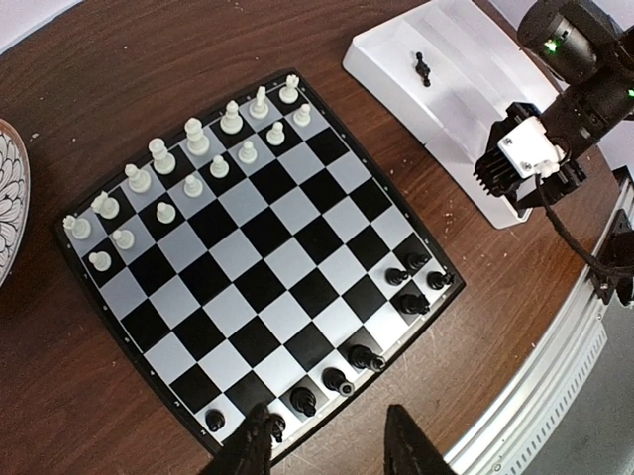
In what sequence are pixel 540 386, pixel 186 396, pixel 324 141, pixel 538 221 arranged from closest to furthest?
pixel 186 396 → pixel 324 141 → pixel 540 386 → pixel 538 221

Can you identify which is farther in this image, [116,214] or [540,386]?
[540,386]

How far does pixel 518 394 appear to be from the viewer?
0.327m

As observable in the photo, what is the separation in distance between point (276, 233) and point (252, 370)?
11.4cm

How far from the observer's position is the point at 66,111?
0.255m

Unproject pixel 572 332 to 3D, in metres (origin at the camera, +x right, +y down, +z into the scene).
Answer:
(0.340, 0.117, 0.365)

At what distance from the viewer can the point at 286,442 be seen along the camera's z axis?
246 mm

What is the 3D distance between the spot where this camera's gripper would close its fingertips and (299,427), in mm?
187

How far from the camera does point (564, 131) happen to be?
23.6 cm

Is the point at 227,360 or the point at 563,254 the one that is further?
the point at 563,254

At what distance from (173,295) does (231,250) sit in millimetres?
59

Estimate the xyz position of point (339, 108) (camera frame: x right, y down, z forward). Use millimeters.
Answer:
(14, -146, 330)

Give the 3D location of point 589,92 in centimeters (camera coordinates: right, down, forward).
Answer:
(22.5, -13.2, 20.2)

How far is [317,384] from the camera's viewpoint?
260mm

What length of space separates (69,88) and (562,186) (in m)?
0.508

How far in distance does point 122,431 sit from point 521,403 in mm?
427

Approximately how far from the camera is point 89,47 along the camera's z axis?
0.271 meters

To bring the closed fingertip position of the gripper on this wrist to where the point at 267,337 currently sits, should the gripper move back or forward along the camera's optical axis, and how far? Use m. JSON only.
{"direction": "forward", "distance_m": 0.164}

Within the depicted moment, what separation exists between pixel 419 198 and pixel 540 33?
20.1 cm

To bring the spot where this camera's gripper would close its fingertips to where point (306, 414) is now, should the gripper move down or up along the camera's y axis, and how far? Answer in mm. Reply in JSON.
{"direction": "down", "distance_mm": 70}

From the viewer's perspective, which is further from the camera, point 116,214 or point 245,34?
point 245,34

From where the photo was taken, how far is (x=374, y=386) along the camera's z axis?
28.8 centimetres

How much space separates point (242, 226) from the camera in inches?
10.53

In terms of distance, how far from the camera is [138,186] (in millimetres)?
245

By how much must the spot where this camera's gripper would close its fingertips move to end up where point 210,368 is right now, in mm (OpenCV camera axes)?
(-92, 43, 149)

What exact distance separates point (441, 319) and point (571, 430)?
30.3 centimetres

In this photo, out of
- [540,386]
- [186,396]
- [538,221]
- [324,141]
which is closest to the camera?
[186,396]
